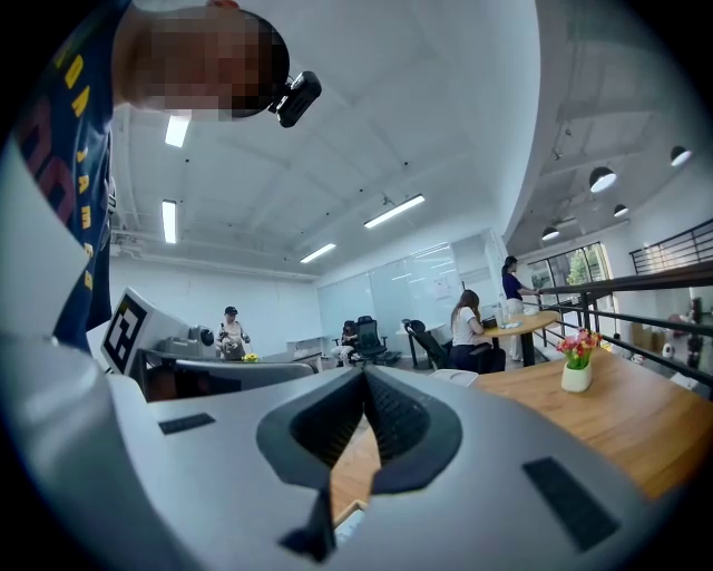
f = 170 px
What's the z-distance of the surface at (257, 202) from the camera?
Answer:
302.2cm
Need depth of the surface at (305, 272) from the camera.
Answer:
510.9cm
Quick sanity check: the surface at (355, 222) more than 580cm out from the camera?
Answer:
no
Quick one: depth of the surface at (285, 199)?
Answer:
314.3cm
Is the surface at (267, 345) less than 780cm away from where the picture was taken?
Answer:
yes
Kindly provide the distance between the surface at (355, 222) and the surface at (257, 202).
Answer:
231.8cm
